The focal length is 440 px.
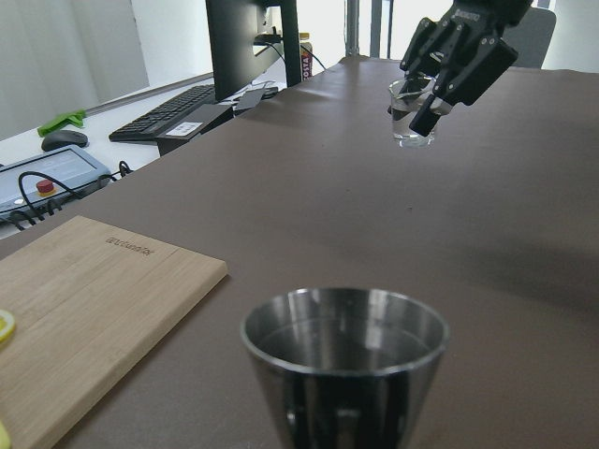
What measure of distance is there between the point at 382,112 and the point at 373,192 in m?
0.34

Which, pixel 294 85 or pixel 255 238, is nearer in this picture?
pixel 255 238

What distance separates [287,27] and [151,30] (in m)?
1.47

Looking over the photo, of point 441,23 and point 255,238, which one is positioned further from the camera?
point 255,238

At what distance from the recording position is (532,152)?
69.2 cm

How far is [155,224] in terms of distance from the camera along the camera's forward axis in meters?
0.56

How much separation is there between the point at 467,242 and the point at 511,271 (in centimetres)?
6.1

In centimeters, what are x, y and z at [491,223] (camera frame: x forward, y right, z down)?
(52.9, 23.3, -0.5)

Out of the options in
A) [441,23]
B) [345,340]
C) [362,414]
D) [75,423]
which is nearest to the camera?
[362,414]

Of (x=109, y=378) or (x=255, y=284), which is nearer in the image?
(x=109, y=378)

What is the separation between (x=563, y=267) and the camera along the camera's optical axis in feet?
1.48

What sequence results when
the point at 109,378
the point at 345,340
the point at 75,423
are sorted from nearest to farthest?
the point at 345,340, the point at 75,423, the point at 109,378

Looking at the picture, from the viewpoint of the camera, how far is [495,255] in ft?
1.56

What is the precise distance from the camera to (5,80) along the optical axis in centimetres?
230.6

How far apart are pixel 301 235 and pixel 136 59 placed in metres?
2.09

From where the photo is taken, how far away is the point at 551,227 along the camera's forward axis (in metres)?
0.51

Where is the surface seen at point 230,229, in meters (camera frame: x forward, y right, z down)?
(0.548, -0.087, 0.003)

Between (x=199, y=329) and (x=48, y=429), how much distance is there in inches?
5.48

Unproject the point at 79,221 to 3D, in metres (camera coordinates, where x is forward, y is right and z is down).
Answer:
(0.551, -0.280, -0.007)

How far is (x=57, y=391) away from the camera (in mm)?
336

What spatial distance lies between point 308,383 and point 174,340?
33.8 cm

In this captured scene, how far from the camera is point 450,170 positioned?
0.65 metres

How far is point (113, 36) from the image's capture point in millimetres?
2217
